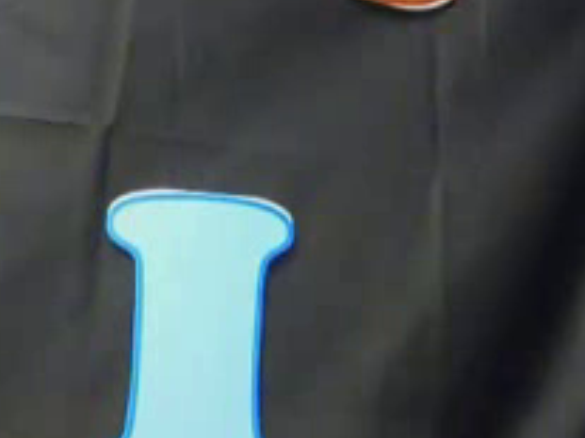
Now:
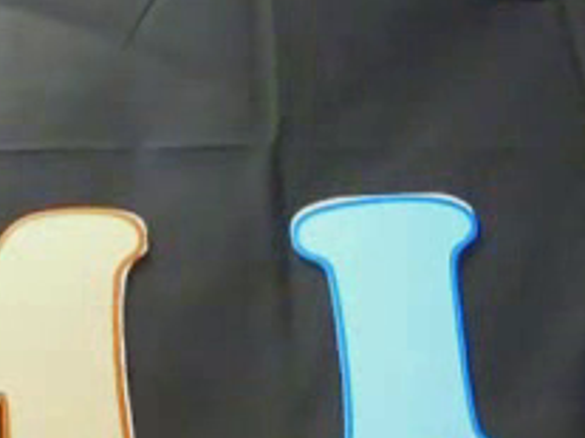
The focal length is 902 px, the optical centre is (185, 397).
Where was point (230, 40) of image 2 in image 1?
[88, 18]
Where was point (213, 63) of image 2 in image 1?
[66, 38]
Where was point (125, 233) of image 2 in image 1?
out of view
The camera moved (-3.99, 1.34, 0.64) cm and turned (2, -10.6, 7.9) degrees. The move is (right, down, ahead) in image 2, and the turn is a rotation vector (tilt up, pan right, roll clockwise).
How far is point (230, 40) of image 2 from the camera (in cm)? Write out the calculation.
Match in image 1: (88, 18)
Lens distortion: too large to triangulate
Depth by eye ~ 79.7 cm
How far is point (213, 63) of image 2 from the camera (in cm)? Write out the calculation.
Match in image 1: (66, 38)
Lens distortion: too large to triangulate
Depth by eye ~ 79.3 cm
